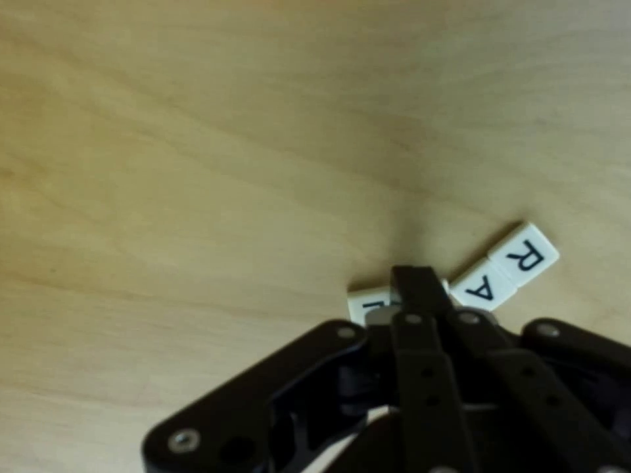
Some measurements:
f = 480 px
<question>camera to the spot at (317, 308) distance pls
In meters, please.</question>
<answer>0.182 m.</answer>
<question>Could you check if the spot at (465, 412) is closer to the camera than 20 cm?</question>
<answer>Yes.</answer>
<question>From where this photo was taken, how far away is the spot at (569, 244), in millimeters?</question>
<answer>171 mm.</answer>
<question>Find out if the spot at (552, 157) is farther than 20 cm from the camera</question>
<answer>No.</answer>
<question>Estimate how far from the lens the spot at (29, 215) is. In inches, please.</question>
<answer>6.6 in.</answer>
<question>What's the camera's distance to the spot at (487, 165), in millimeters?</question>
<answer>158 mm.</answer>
